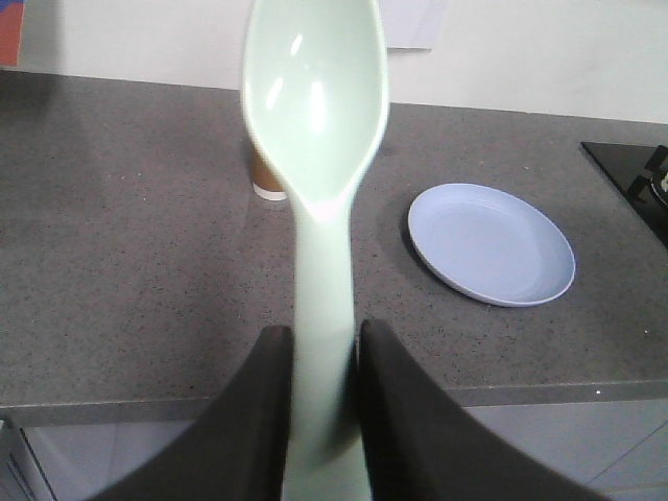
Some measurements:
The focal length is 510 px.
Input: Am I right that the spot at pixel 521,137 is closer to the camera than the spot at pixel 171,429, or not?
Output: No.
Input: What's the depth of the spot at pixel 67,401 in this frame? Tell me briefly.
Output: About 46.8 centimeters.
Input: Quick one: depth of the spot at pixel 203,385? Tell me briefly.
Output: Roughly 50.0 centimeters from the viewpoint.
